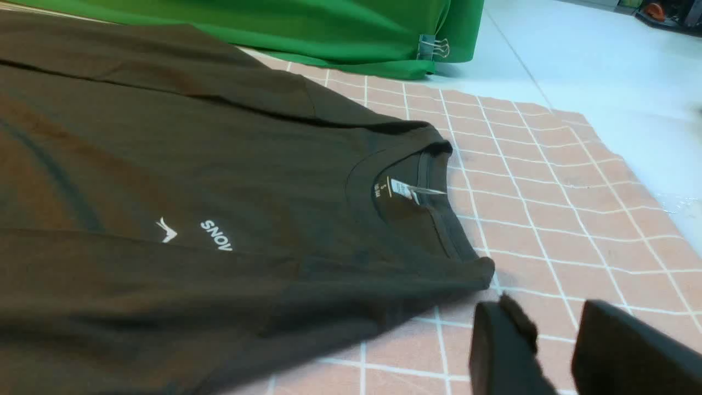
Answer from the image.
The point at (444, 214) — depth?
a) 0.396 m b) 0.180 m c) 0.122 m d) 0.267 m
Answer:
a)
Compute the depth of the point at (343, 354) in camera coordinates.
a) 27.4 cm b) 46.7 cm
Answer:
a)
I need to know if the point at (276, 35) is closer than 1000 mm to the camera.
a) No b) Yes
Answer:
b)
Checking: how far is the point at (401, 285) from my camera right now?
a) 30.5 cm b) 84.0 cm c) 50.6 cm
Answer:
a)
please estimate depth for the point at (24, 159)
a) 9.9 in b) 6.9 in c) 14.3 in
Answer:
c)
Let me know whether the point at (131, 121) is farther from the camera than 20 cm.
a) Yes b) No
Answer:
a)
